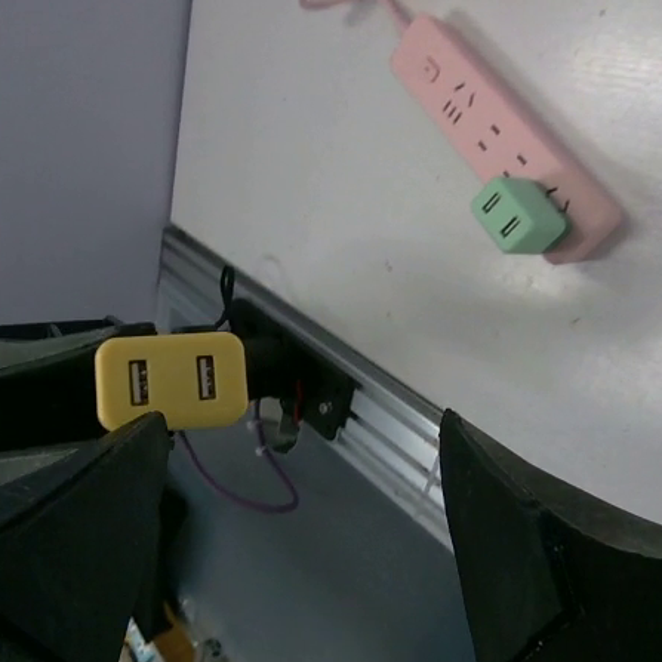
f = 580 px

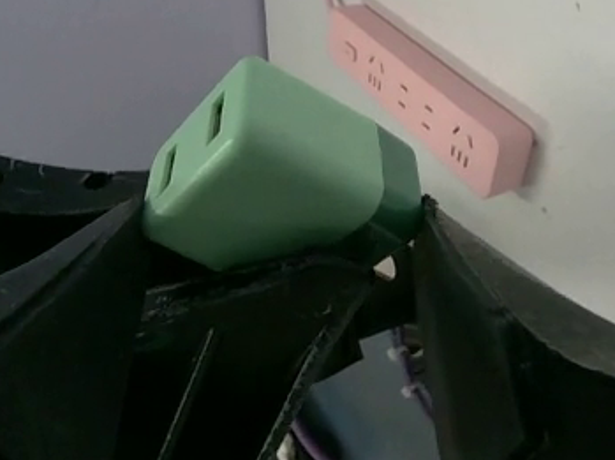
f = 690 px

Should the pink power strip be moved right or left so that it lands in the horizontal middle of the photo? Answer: left
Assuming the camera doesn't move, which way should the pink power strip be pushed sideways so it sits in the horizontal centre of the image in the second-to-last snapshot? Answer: left
